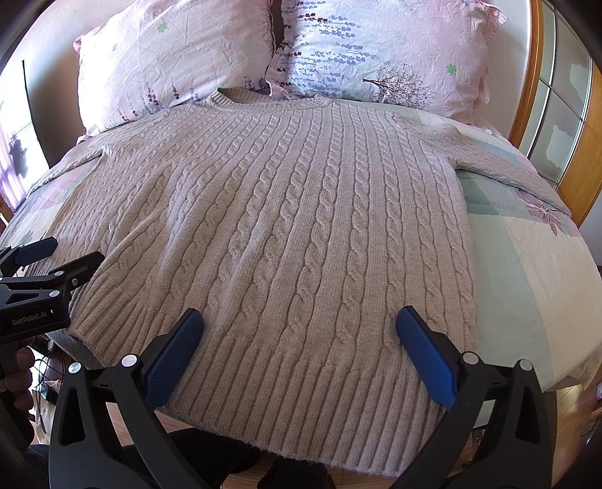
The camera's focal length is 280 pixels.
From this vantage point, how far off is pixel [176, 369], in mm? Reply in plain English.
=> The depth of pixel [176, 369] is 78 mm.
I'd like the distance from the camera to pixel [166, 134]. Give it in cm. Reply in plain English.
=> Relative to the camera, pixel [166, 134] sits at a depth of 27 cm.
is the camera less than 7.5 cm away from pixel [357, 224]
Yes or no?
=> No.
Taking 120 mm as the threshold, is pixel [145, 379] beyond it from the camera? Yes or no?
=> No.
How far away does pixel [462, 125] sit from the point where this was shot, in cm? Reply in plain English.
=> Measured from the camera, pixel [462, 125] is 36 cm away.
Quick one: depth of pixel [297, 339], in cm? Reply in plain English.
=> Measured from the camera, pixel [297, 339] is 11 cm away.
